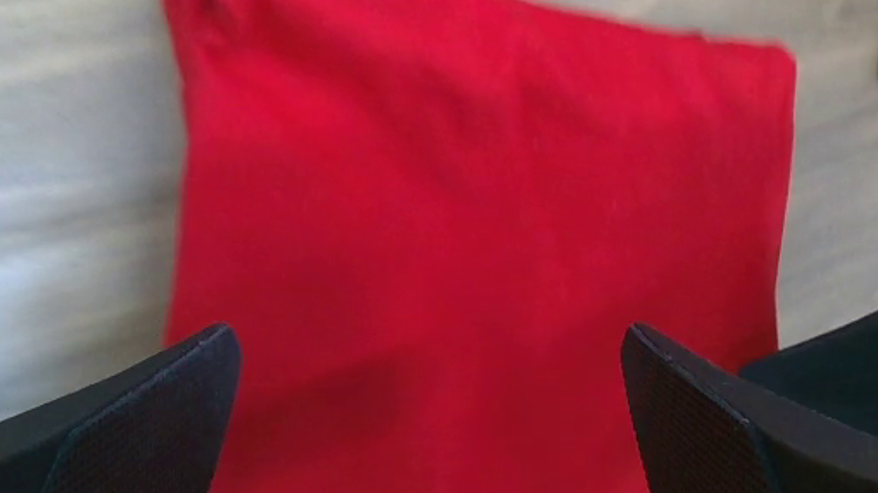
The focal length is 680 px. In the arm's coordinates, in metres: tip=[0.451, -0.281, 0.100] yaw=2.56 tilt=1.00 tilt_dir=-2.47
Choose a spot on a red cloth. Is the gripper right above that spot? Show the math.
Red cloth: at (452, 180)
Spot straight below the gripper: (346, 324)
Error right in the image: about 0.036 m
Error up in the image: about 0.046 m
Image right, in the arm's axes = (cos(yaw), sin(yaw)) = (cos(2.56), sin(2.56)) = (-0.836, 0.549)
Image up, in the arm's axes = (-sin(yaw), cos(yaw)) = (-0.549, -0.836)
Move = error right * image right + error up * image up = 0.036 * (-0.836, 0.549) + 0.046 * (-0.549, -0.836) = (-0.055, -0.019) m
New position = tip + move = (0.451, -0.281) + (-0.055, -0.019) = (0.396, -0.300) m
Length of the move = sqrt((-0.055)^2 + (-0.019)^2) = 0.058 m
Lined up (within 0.02 m)? 0.058 >= 0.02, so no
